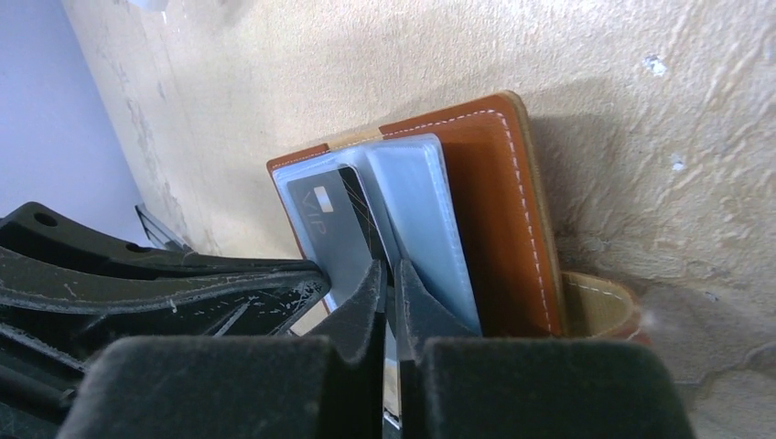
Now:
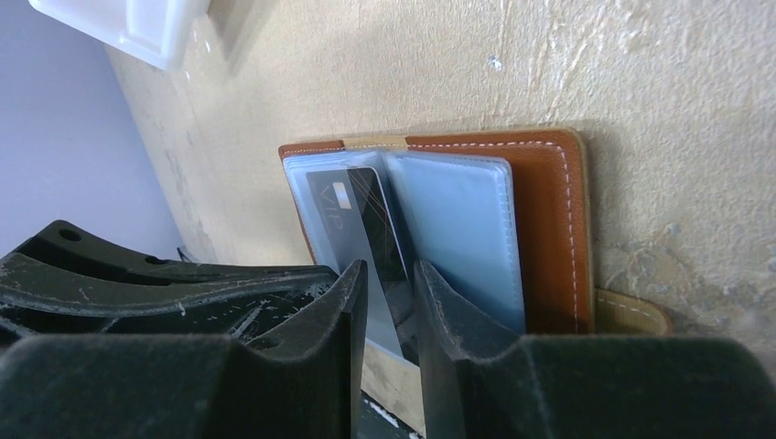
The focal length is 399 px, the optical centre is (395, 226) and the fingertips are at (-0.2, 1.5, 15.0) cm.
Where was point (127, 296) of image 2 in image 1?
[115, 292]
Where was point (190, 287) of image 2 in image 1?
[180, 282]
